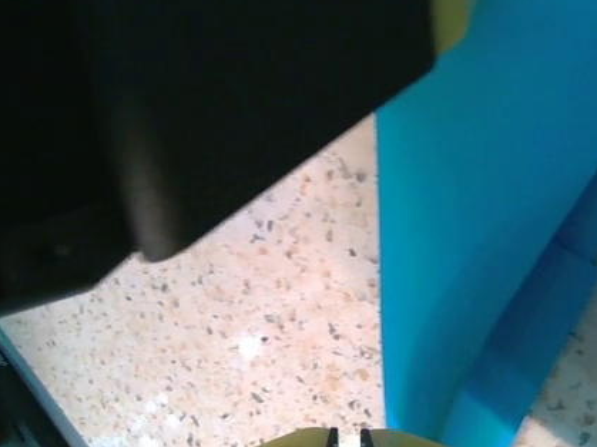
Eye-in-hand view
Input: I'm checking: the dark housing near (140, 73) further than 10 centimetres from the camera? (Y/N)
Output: N.
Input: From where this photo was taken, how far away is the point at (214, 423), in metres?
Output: 0.175
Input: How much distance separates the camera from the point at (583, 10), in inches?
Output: 3.1
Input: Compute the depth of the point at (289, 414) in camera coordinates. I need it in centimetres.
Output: 14.7
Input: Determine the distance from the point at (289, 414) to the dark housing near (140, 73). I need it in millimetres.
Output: 119
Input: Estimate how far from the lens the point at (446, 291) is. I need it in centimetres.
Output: 10.3
